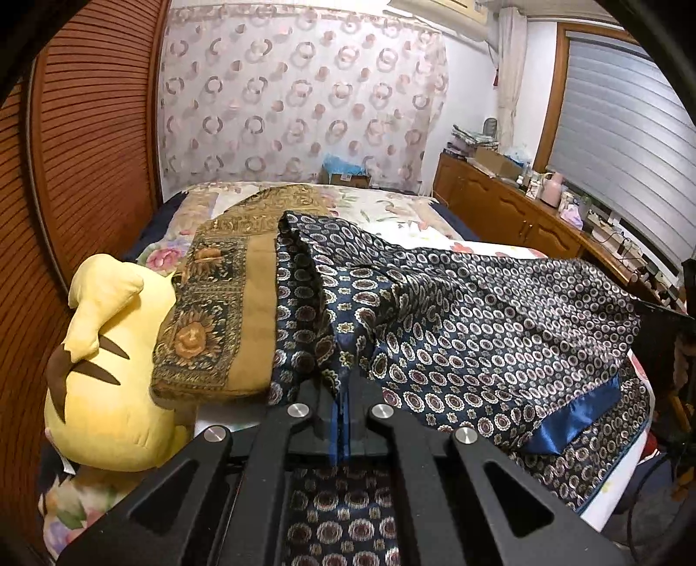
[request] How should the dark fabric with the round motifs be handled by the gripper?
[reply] Grip gently and avoid snagging it.
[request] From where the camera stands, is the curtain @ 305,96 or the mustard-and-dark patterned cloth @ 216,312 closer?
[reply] the mustard-and-dark patterned cloth
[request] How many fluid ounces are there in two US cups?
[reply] There are 16 US fluid ounces in two US cups.
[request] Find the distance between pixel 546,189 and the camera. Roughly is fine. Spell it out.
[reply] four feet
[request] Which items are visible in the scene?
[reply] The scene includes a bed, patterned fabrics, a yellow plush toy, a curtain, a wooden cabinet and a window with a blind.
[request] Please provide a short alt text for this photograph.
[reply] A gripper is positioned over patterned fabric spread on a bed in a bedroom.
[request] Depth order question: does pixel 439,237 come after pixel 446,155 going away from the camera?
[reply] no
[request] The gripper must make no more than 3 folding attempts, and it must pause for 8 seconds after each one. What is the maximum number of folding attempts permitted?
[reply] The maximum is 3 folding attempts.
